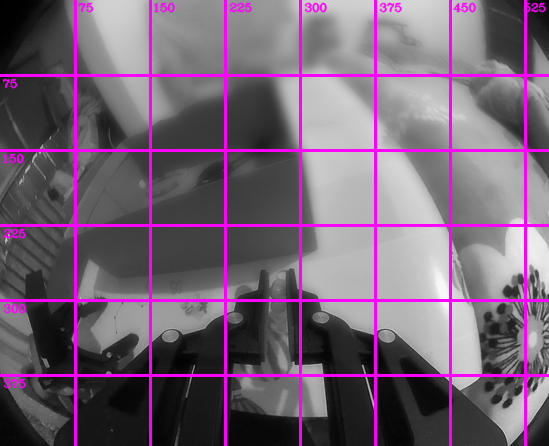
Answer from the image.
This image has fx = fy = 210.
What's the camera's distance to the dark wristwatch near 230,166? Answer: About 0.249 meters.
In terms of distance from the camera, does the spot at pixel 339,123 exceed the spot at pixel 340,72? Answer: No.
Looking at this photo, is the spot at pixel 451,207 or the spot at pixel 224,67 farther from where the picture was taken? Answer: The spot at pixel 224,67.
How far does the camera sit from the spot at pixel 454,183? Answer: About 0.148 meters.
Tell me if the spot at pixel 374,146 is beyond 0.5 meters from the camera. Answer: No.
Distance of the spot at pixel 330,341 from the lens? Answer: About 0.064 meters.
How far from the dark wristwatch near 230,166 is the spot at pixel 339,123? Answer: About 0.159 meters.
